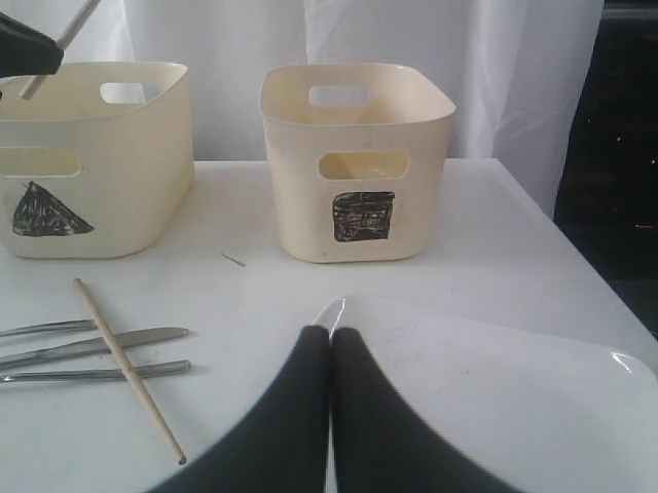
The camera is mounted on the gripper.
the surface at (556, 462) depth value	0.287 meters
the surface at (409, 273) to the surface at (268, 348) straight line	0.150 meters
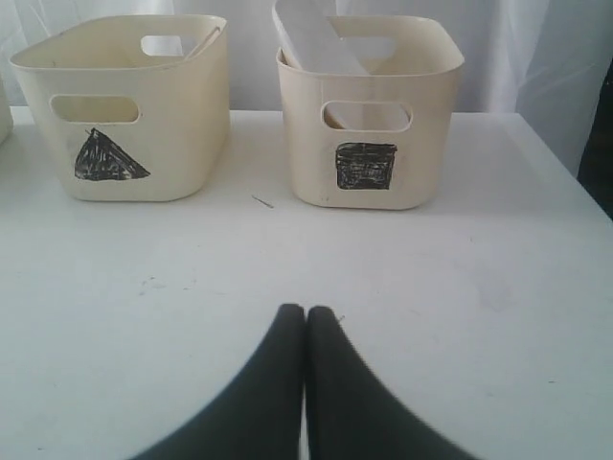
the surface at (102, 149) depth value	0.440 meters
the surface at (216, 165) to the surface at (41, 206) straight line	0.183 meters
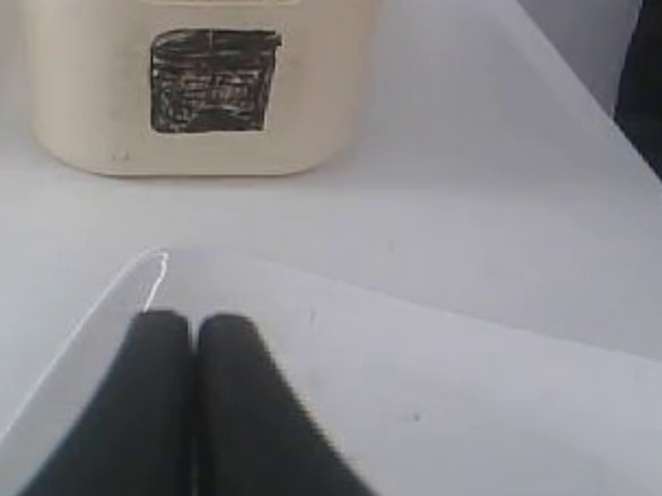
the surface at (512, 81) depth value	0.577 meters
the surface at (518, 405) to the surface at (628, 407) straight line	0.034 meters
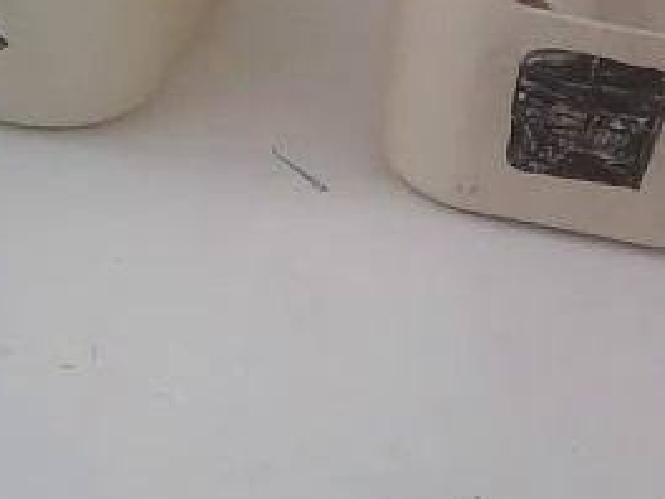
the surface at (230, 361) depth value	0.382 meters
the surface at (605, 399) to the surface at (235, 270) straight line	0.130 meters
